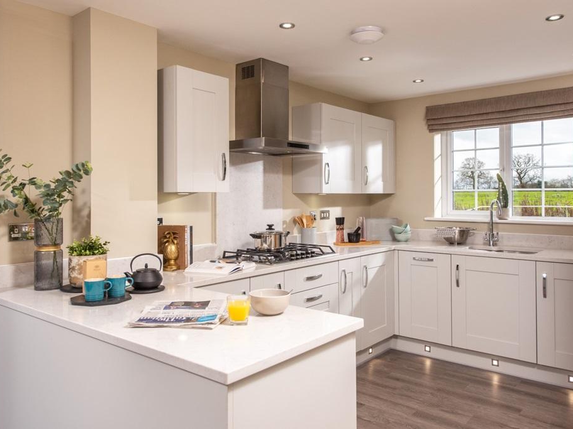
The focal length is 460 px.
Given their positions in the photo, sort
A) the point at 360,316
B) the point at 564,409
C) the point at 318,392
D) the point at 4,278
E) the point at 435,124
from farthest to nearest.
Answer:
the point at 435,124, the point at 360,316, the point at 564,409, the point at 4,278, the point at 318,392

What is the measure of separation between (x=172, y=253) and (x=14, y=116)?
1148 millimetres

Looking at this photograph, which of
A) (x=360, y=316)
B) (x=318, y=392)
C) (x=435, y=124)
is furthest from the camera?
(x=435, y=124)

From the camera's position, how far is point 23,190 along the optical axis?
2.38 metres

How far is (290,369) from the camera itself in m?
1.42

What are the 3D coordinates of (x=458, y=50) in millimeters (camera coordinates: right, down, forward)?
(1228, -1173, 3265)

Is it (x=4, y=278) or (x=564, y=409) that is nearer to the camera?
(x=4, y=278)

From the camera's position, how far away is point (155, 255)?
2.55 m

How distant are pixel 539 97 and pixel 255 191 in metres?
2.61

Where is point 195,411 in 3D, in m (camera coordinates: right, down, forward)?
(-0.25, 0.55, 1.28)

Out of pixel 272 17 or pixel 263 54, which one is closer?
pixel 272 17

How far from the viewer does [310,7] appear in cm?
253

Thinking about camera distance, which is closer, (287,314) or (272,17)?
(287,314)

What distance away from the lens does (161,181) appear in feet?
9.69

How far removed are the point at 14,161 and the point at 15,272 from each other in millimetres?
583

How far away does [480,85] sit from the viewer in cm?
425

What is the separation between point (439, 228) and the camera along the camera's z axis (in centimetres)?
435

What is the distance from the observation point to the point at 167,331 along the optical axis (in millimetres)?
1563

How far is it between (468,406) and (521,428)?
35cm

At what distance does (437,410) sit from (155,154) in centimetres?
243

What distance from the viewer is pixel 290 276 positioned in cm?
313

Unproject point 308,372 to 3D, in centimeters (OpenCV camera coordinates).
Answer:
(7, 51, 149)

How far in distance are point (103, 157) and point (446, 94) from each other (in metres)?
3.41
